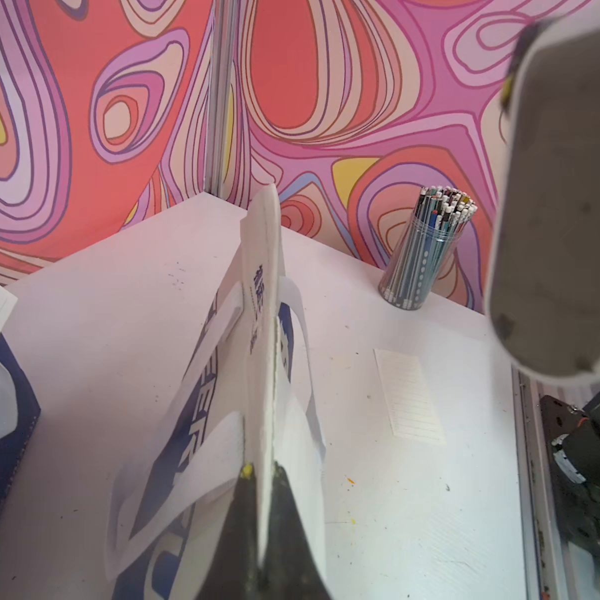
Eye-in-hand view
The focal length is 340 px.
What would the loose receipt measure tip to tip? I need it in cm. 13.0
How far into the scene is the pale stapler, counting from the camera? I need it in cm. 5.8
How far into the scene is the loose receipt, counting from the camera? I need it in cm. 45.5
